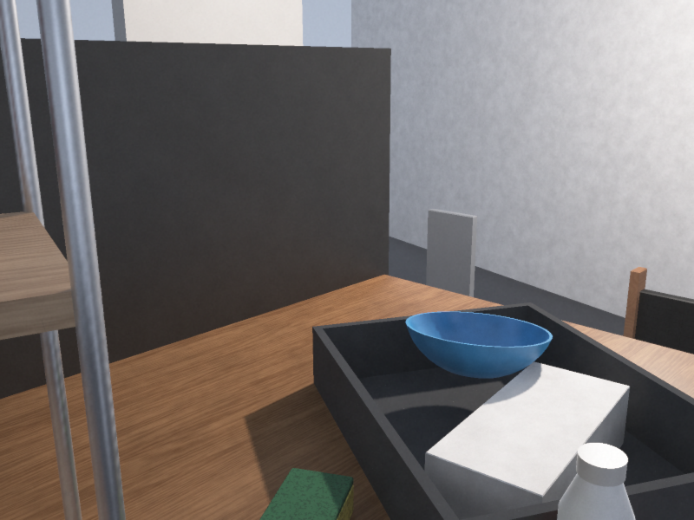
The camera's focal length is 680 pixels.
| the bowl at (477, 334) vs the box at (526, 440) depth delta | 25 cm |
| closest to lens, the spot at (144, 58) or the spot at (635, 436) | the spot at (635, 436) |
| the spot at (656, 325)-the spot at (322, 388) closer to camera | the spot at (322, 388) |
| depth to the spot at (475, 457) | 56 cm |
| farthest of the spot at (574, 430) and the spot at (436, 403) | the spot at (436, 403) |
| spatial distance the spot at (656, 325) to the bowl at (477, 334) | 183 cm |
